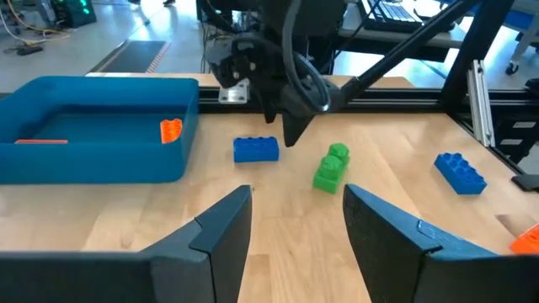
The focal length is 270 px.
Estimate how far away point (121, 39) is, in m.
3.38
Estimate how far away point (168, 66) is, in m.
2.80
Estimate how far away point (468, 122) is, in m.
0.50
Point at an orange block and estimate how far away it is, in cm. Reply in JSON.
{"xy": [171, 125], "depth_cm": 40.8}
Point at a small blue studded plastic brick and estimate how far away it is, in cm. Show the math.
Pixel: (468, 184)
Edge pixels: (441, 154), (477, 193)
Size in pixels = √((477 - 441)² + (193 - 154)²) = 53 px
True size ≈ 6.8 cm
Depth = focal length × true size / size in pixels = 270 × 6.8 / 53 = 34.6 cm
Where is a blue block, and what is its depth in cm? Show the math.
Pixel: (255, 150)
Edge pixels: (233, 150), (278, 148)
Size in pixels = √((278 - 233)² + (150 - 148)²) = 45 px
True size ≈ 6.2 cm
Depth = focal length × true size / size in pixels = 270 × 6.2 / 45 = 37.2 cm
